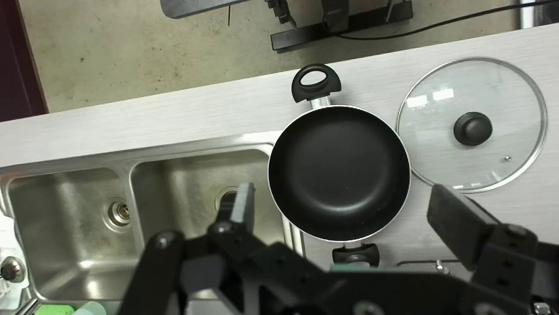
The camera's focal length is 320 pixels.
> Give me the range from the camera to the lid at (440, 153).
0.620 metres
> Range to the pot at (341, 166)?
0.668 metres
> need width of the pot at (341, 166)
0.262 metres
